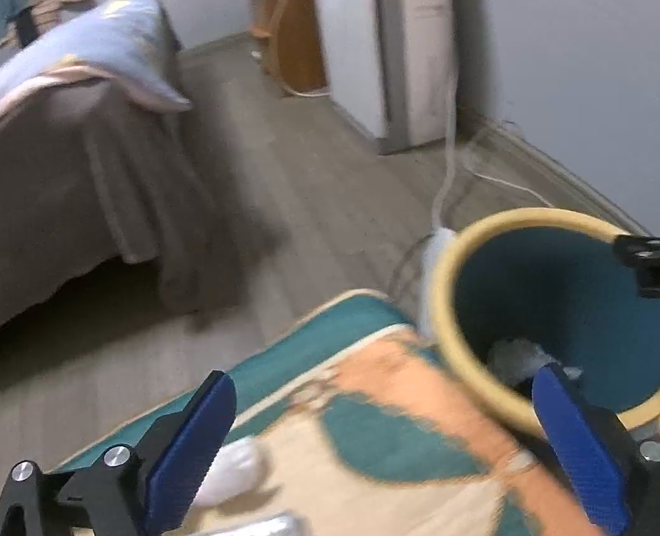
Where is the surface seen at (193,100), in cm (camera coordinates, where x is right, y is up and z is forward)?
(-68.2, 79.5, 167.9)

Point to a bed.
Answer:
[26,153]

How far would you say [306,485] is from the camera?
26.1 centimetres

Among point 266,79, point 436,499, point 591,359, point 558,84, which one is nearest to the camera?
point 436,499

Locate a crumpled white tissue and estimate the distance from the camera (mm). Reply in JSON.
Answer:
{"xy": [232, 471], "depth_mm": 246}

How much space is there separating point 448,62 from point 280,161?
0.535 metres

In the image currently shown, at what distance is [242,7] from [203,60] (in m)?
0.601

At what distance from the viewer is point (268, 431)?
0.292 m

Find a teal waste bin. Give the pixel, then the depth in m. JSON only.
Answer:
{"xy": [563, 310], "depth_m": 0.429}

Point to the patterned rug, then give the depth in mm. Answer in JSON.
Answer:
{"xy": [418, 456], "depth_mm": 256}

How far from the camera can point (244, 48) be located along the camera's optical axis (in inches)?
92.42

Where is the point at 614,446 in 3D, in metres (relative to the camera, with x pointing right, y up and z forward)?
(0.059, -0.039, 0.060)

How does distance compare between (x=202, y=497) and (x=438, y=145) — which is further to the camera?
(x=438, y=145)

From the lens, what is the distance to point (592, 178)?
658 mm

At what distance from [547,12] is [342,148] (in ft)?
2.152

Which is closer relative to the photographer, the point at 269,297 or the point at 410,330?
the point at 410,330

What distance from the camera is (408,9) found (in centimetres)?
74.1

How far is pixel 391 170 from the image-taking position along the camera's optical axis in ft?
3.114

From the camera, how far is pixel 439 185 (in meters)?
0.872

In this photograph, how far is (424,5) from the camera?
74.2 cm

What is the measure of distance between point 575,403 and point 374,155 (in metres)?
0.991
